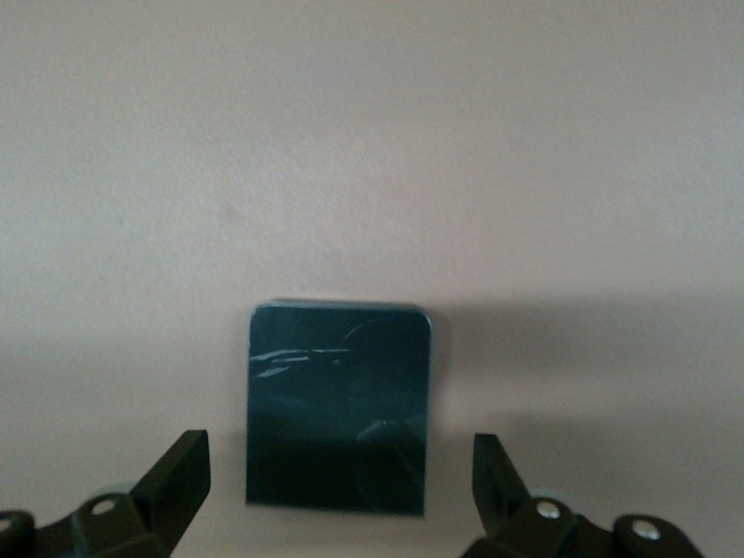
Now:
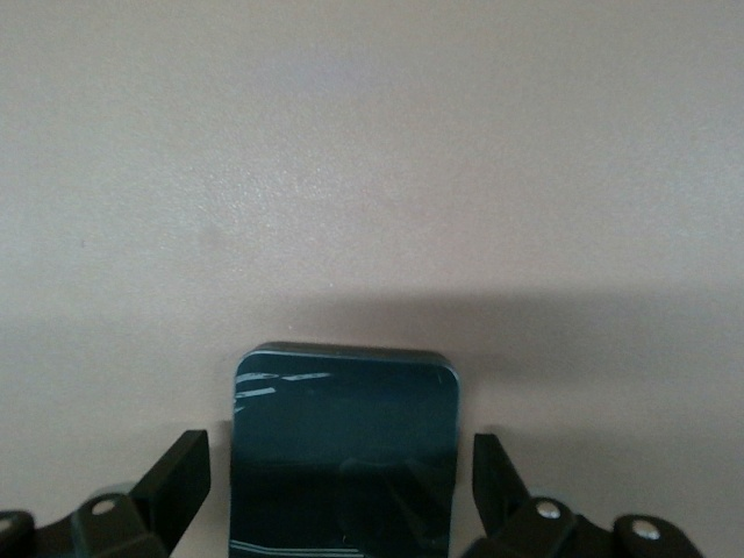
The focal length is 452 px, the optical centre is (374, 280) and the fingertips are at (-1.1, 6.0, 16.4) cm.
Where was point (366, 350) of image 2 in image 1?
[357, 303]
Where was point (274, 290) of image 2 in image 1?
[280, 256]
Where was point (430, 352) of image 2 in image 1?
[410, 304]
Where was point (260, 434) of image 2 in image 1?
[271, 388]
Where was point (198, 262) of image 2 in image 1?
[216, 234]
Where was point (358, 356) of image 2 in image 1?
[350, 307]
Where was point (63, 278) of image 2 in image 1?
[106, 250]
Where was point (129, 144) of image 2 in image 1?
[157, 138]
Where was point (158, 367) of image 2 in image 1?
[184, 323]
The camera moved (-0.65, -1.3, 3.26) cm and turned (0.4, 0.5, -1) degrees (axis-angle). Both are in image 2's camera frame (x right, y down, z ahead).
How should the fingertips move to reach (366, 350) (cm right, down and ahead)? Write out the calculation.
In image 1: (357, 303)
Lens distortion: small
Corrected for the turn = (357, 303) rotated by (-0.4, -0.5, 1) degrees = (353, 306)
Parallax in y = 306 - 350 = -44 px
Pixels from centre = 306 - 280 = 26 px
Depth = (focal length * move down - pixels from centre * move ahead) / parallax = (452 * (-1.3) - 26 * 3.26) / (-44) = (-587.6 - 84.76) / (-44) = -672.36 / (-44) = 15.3 cm
Right of the camera = (x - centre x) * depth / focal length = (366 - 374) * 15.3 / 452 = -0.3 cm
Down from the camera = (y - centre y) * depth / focal length = (350 - 280) * 15.3 / 452 = 2.4 cm
From the fingertips = (right, down, depth) - fingertips = (-0.3, 2.4, 15.3) - (-1.1, 6.0, 16.4) = (0.8, -3.6, -1.1) cm
Between the fingers? no
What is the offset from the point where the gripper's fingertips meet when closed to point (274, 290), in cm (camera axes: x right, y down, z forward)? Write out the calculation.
In image 1: (280, 256)
Lens distortion: small
Corrected for the turn = (280, 256) rotated by (-0.4, -0.5, 1) degrees = (276, 257)
Parallax in y = 257 - 290 = -33 px
Pixels from centre = 257 - 280 = -23 px
Depth = (focal length * move down - pixels from centre * move ahead) / parallax = (452 * (-1.3) - (-23) * 3.26) / (-33) = (-587.6 - (-74.98)) / (-33) = -512.62 / (-33) = 15.5 cm
Right of the camera = (x - centre x) * depth / focal length = (274 - 374) * 15.5 / 452 = -3.4 cm
Down from the camera = (y - centre y) * depth / focal length = (290 - 280) * 15.5 / 452 = 0.3 cm
From the fingertips = (right, down, depth) - fingertips = (-3.4, 0.3, 15.5) - (-1.1, 6.0, 16.4) = (-2.3, -5.7, -0.9) cm
Between the fingers? no
